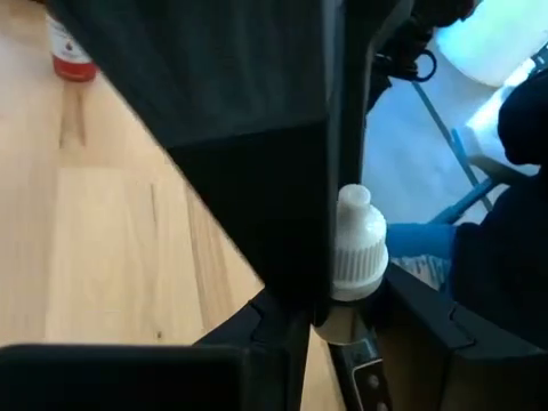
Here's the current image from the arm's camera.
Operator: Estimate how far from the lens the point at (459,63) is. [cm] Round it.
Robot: 291
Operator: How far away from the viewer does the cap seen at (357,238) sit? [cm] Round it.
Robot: 7
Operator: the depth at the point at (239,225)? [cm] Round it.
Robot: 7
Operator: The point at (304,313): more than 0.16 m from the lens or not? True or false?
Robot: false
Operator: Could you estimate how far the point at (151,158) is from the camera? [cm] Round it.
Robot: 34
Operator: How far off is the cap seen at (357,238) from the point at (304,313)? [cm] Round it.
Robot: 2
